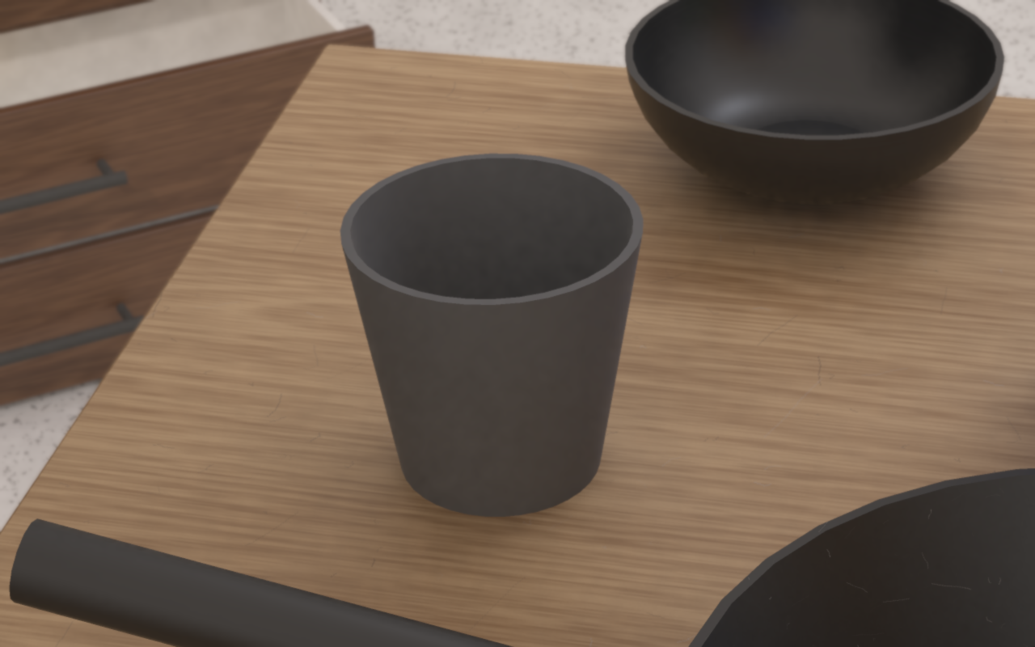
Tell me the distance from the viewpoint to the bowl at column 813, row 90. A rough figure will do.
960 mm
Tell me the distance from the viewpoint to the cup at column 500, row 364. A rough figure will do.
705 mm
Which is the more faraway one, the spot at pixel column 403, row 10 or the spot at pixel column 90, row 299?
The spot at pixel column 403, row 10
